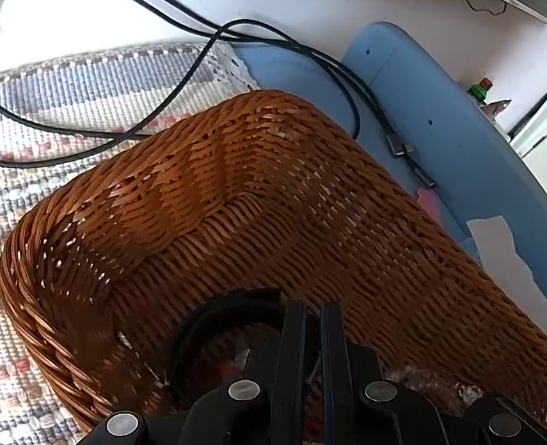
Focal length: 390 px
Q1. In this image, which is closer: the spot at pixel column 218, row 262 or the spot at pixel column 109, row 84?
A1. The spot at pixel column 218, row 262.

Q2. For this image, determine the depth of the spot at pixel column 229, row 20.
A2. 31.6 cm.

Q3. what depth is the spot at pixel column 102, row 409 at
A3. 11.4 cm.

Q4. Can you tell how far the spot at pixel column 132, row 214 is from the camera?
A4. 17.5 cm.

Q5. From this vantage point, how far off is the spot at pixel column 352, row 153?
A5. 21.9 cm.

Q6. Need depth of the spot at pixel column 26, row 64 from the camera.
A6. 23.5 cm.

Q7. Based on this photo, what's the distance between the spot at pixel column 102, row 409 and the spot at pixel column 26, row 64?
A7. 24.9 cm.

